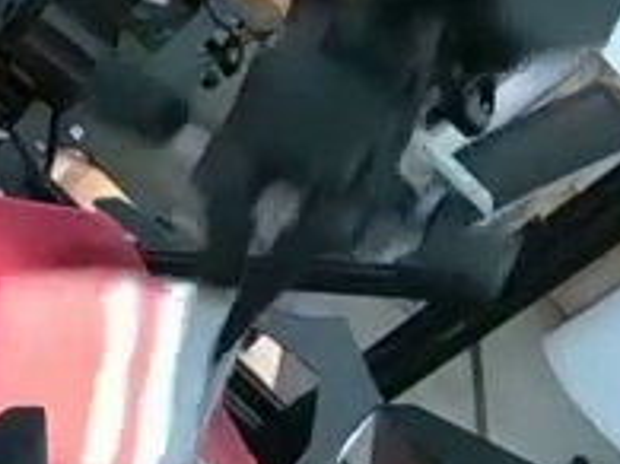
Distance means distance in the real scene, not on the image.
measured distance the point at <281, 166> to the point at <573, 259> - 17 in
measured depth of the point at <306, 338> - 30 in
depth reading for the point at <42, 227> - 29 in
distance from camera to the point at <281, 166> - 15 in
